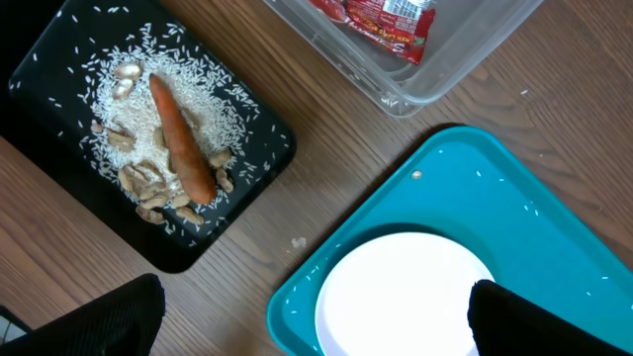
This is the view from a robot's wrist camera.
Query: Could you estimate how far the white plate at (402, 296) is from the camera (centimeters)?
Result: 33.3
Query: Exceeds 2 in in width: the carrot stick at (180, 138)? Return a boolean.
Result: False
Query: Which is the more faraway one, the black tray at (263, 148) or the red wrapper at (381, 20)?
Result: black tray
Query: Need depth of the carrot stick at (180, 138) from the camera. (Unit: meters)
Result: 0.300
